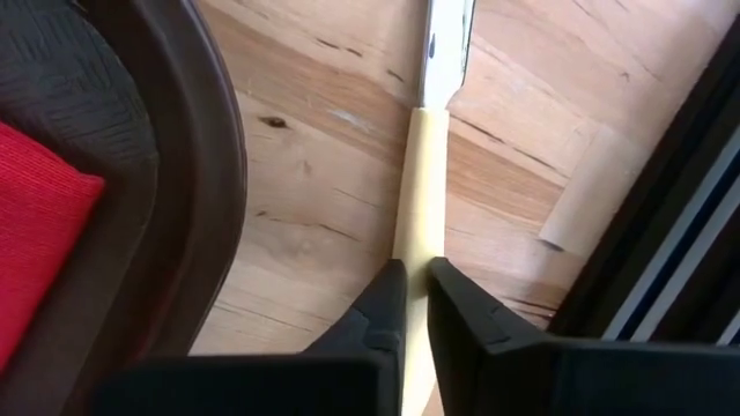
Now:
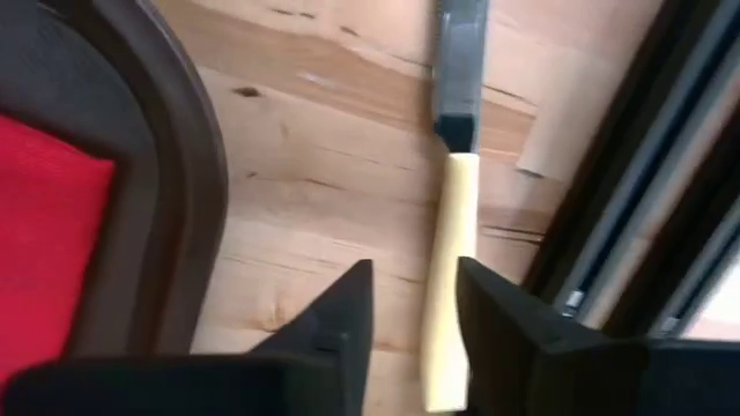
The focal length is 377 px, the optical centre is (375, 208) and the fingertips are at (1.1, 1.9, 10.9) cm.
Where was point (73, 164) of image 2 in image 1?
[55, 176]
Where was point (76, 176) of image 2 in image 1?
[56, 189]
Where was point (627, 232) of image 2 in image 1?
[652, 318]
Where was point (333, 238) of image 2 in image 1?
[336, 293]
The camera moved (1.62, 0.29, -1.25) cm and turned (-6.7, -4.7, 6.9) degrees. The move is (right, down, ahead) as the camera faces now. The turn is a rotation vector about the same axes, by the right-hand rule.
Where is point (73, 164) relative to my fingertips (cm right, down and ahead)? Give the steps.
In image 1: (55, 176)
Lens distortion: small
Corrected for the turn = (55, 176) rotated by (6.7, 4.7, -6.9) degrees = (98, 170)
Shift in x = 98 - 73 = 25 px
Pixels from centre = 98 - 375 = -277 px
Depth = (focal length × move right - pixels from centre × move ahead) / shift = (377 × 1.62 - (-277) × (-1.25)) / 25 = (610.74 - 346.25) / 25 = 264.49 / 25 = 10.6 cm
Right of the camera = (x - centre x) × depth / focal length = (73 - 375) × 10.6 / 377 = -8.5 cm
Down from the camera = (y - centre y) × depth / focal length = (164 - 208) × 10.6 / 377 = -1.2 cm
Offset = (right, down, depth) - fingertips = (-8.5, -1.2, 10.6) - (1.1, 1.9, 10.9) = (-9.6, -3.1, -0.3) cm
Between the fingers? no
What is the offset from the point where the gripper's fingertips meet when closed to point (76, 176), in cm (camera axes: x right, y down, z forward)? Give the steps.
In image 1: (56, 189)
Lens distortion: small
Corrected for the turn = (56, 189) rotated by (6.7, 4.7, -6.9) degrees = (101, 182)
Shift in x = 101 - 76 = 25 px
Pixels from centre = 101 - 375 = -274 px
Depth = (focal length × move right - pixels from centre × move ahead) / shift = (377 × 1.62 - (-274) × (-1.25)) / 25 = (610.74 - 342.5) / 25 = 268.24 / 25 = 10.7 cm
Right of the camera ≈ -8.6 cm
Down from the camera ≈ -1.0 cm
Offset = (right, down, depth) - fingertips = (-8.6, -1.0, 10.7) - (1.1, 1.9, 10.9) = (-9.7, -2.9, -0.2) cm
Between the fingers? no
